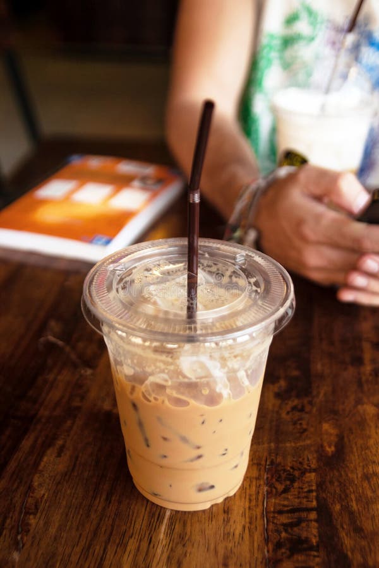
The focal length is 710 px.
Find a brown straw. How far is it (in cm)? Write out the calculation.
Position in the image: (196, 210)
Opposite edges: (189, 318), (206, 100)
Size in the image = sqrt((206 - 189)**2 + (318 - 100)**2) = 219 px
True size ~ 9.9 cm
Depth = focal length * true size / size in the image = 710 * 9.9 / 219 = 32.1 cm
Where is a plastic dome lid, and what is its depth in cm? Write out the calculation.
Position in the image: (163, 291)
Opposite edges: (84, 291), (292, 293)
Size in the image = sqrt((292 - 84)**2 + (293 - 291)**2) = 208 px
True size ~ 10.0 cm
Depth = focal length * true size / size in the image = 710 * 10.0 / 208 = 34.1 cm
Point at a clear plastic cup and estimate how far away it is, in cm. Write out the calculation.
Position in the image: (188, 361)
Opposite edges: (186, 240), (188, 509)
Size in the image = sqrt((188 - 186)**2 + (509 - 240)**2) = 269 px
True size ~ 12.8 cm
Depth = focal length * true size / size in the image = 710 * 12.8 / 269 = 33.8 cm
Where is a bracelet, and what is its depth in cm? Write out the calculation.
Position in the image: (249, 207)
Opposite edges: (232, 241), (282, 166)
Size in the image = sqrt((282 - 232)**2 + (241 - 166)**2) = 90 px
True size ~ 6.9 cm
Depth = focal length * true size / size in the image = 710 * 6.9 / 90 = 54.4 cm
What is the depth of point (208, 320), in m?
0.319
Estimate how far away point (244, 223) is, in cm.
53.9
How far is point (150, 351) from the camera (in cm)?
32.0
